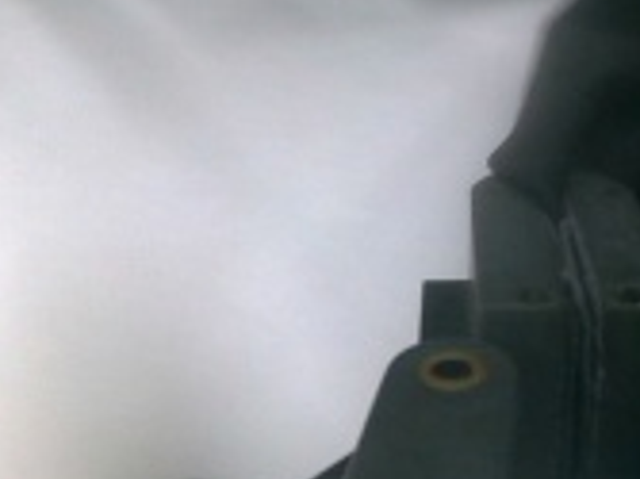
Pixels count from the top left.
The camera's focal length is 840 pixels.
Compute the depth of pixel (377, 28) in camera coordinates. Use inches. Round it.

Approximately 8 in.

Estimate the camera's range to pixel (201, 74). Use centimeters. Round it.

That's 20 cm.

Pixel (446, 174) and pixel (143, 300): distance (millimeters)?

That's roughly 64 mm.

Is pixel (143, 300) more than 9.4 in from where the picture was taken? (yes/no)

no

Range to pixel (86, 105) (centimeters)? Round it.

Roughly 20 cm.

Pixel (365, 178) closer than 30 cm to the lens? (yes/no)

yes

